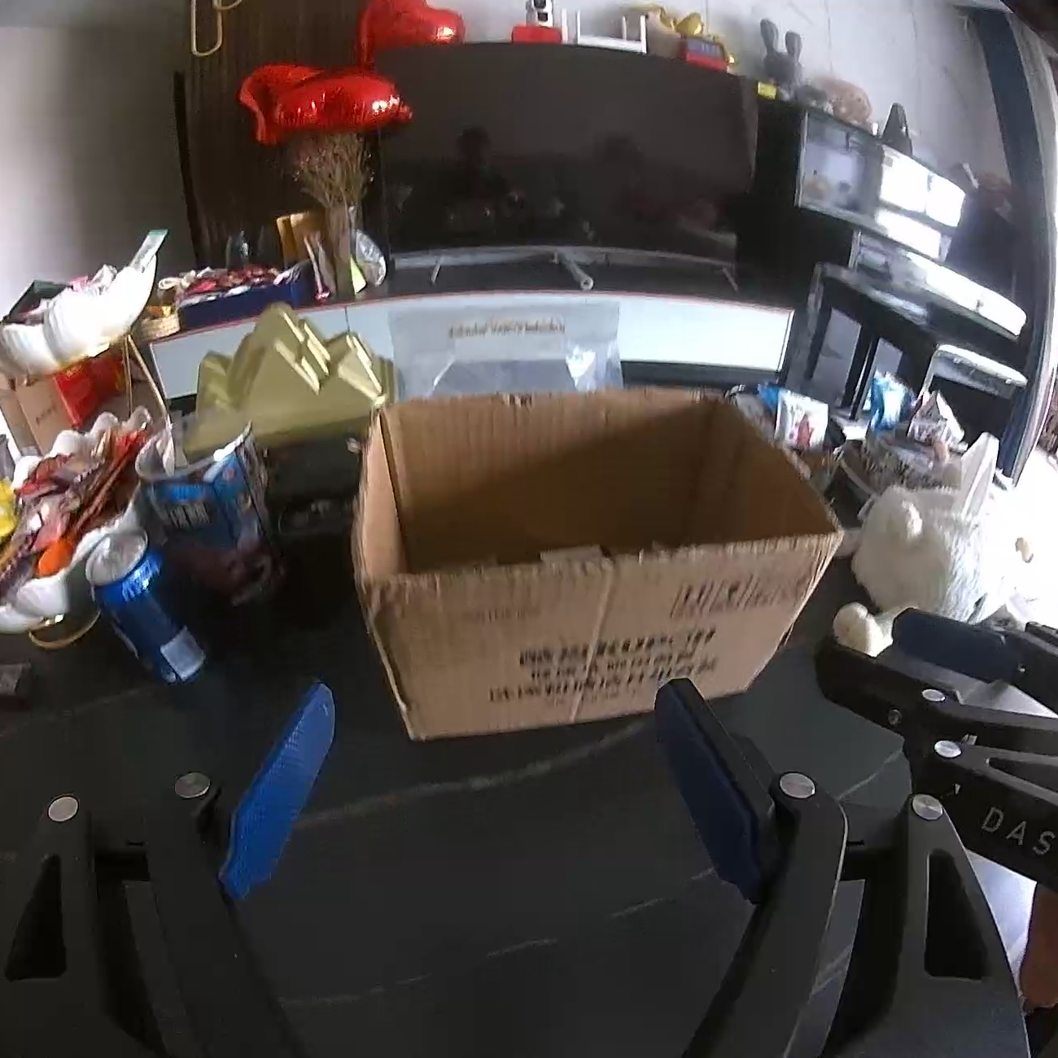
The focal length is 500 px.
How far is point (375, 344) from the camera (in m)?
1.262
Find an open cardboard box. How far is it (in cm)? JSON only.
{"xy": [582, 587], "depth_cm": 20.1}
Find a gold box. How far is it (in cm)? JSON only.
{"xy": [289, 383], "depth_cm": 38.7}
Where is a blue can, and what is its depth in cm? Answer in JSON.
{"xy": [146, 603], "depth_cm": 26.8}
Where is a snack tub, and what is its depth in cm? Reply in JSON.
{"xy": [216, 513], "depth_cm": 31.1}
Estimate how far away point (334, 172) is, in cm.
107.1
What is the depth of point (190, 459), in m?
0.385
